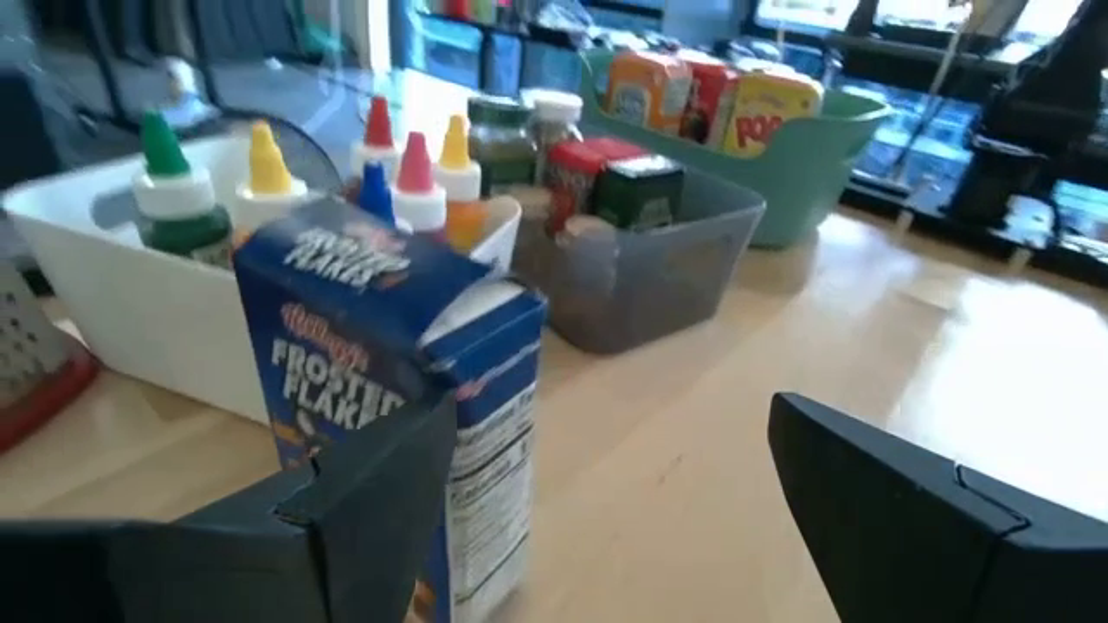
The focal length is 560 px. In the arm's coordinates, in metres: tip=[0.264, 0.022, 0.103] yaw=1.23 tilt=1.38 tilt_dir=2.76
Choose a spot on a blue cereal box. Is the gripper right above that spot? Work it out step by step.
Blue cereal box: pixel (386, 319)
Going straight down, the gripper lands: below the picture
Error right in the picture ~ -0.047 m
Error up in the picture ~ 0.013 m
Picture right, in the arm's axes = (cos(yaw), sin(yaw)) = (cos(1.23), sin(1.23)) = (0.334, 0.942)
Picture up, in the arm's axes = (-sin(yaw), cos(yaw)) = (-0.942, 0.334)
Move = error right * picture right + error up * picture up = -0.047 * (0.334, 0.942) + 0.013 * (-0.942, 0.334) = (-0.028, -0.040) m
New position = tip + move = (0.264, 0.022) + (-0.028, -0.040) = (0.236, -0.018) m
Length of the move = sqrt((-0.028)**2 + (-0.040)**2) = 0.049 m
Lined up (within 0.02 m)? 0.049 >= 0.02, so no
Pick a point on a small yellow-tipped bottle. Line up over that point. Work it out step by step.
Small yellow-tipped bottle: pixel (456, 170)
Going straight down, the gripper lands: below the picture
Error right in the picture ~ -0.059 m
Error up in the picture ~ 0.190 m
Picture right, in the arm's axes = (cos(yaw), sin(yaw)) = (cos(1.23), sin(1.23)) = (0.334, 0.942)
Picture up, in the arm's axes = (-sin(yaw), cos(yaw)) = (-0.942, 0.334)
Move = error right * picture right + error up * picture up = -0.059 * (0.334, 0.942) + 0.190 * (-0.942, 0.334) = (-0.199, 0.008) m
New position = tip + move = (0.264, 0.022) + (-0.199, 0.008) = (0.065, 0.030) m
Length of the move = sqrt((-0.199)**2 + 0.008**2) = 0.199 m
Lined up already (within 0.02 m)? 0.199 >= 0.02, so no
